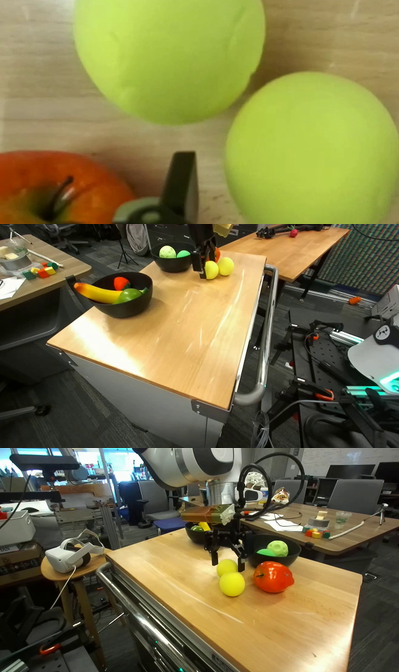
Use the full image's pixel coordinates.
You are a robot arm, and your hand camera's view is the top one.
Out of pixel 332,34 and pixel 178,164, which one is the farther away? Tell me briefly.
Answer: Pixel 332,34, by depth.
I'm trying to figure out if pixel 316,117 or pixel 352,45 is closer to the camera. Which? Tell me briefly.
Answer: Pixel 316,117, I think.
distance from the yellow ball at 313,160 to pixel 162,18? Tell me briefly.
Answer: Estimated: 5.8 cm.
